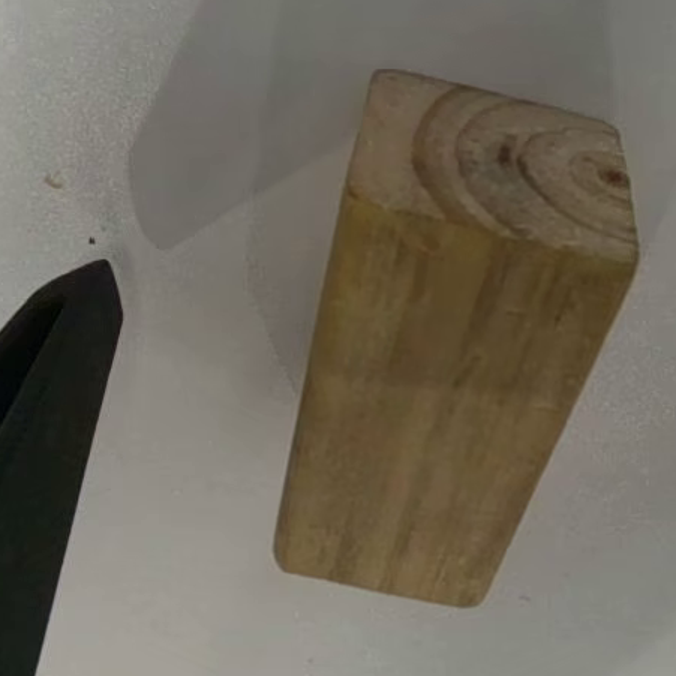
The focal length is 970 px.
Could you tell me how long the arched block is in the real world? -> 6.5 centimetres.
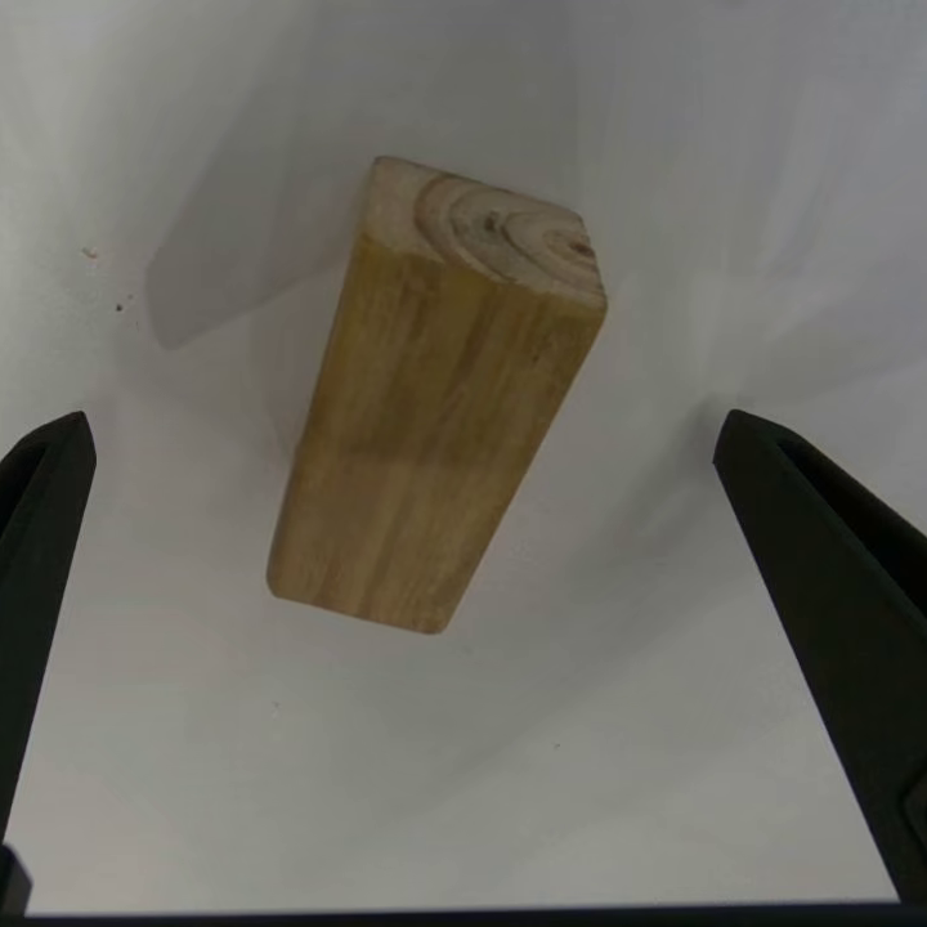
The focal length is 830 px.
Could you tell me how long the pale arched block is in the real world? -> 6.5 centimetres.
